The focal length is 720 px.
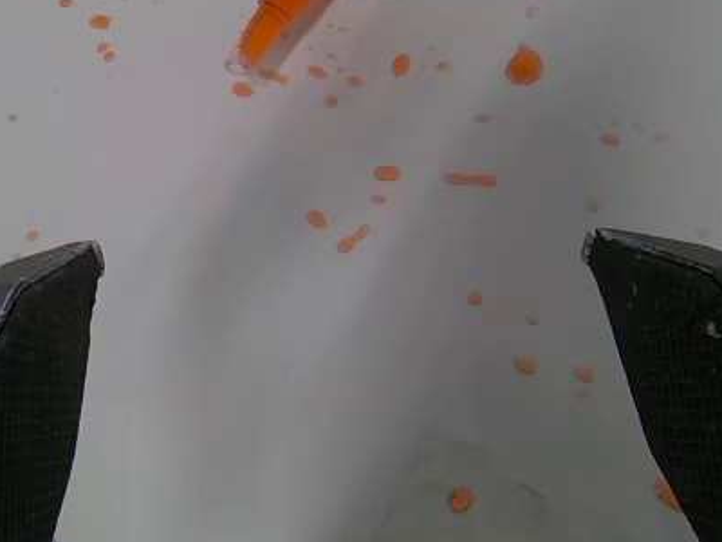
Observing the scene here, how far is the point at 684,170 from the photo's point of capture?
144 millimetres

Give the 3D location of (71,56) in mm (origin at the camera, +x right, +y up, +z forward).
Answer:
(-78, 58, 184)

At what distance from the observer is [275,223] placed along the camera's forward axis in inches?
6.22

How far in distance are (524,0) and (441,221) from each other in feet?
0.18

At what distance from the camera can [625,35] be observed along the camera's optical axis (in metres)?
0.15

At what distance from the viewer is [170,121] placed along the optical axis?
0.563ft

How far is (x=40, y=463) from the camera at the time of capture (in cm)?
7.3

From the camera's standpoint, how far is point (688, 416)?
8.6cm

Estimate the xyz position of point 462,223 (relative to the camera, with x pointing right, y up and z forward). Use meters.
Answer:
(0.020, 0.010, 0.150)

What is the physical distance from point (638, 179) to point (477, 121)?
0.110 feet

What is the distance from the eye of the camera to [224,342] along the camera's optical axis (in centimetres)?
14.8

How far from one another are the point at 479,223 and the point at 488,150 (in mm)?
16

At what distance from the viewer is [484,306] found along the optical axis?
0.470 feet

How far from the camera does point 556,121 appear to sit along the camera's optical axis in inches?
5.99

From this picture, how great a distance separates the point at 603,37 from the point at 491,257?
54 millimetres

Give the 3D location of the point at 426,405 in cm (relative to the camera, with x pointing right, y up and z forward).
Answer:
(1.2, -2.5, 13.7)

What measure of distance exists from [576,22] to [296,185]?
6.9cm

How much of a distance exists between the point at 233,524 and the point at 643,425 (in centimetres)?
7.5

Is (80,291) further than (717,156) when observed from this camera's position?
No

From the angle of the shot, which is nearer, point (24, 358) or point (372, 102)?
point (24, 358)
